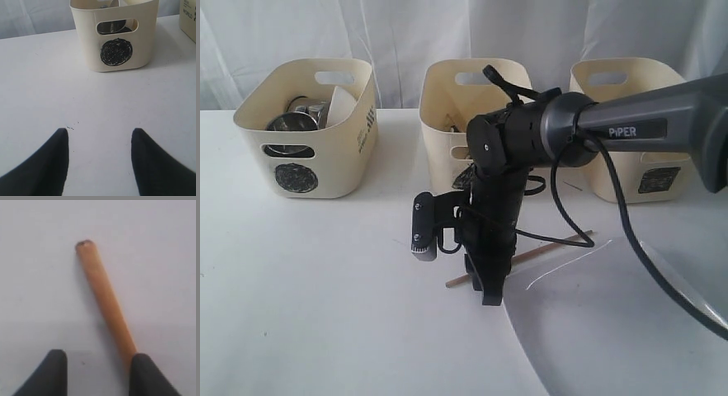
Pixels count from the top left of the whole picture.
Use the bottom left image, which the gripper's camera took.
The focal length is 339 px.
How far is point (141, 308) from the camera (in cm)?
13.2
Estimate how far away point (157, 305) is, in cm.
13.2
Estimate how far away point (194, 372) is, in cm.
13.9
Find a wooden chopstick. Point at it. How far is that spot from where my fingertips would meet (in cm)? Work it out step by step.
Where the fingertips would meet: at (98, 394), depth ≈ 12.0 cm
Wooden chopstick: at (103, 294), depth ≈ 12.7 cm
Ahead = object depth - fingertip depth = 12.7 - 12.0 = 0.7 cm
Right of the fingertips ≈ 0.2 cm
Down from the fingertips ≈ -3.5 cm
Straight-line distance = sqrt(ahead^2 + right^2 + down^2) = sqrt(0.7^2 + 0.2^2 + (-3.5)^2) = 3.6 cm
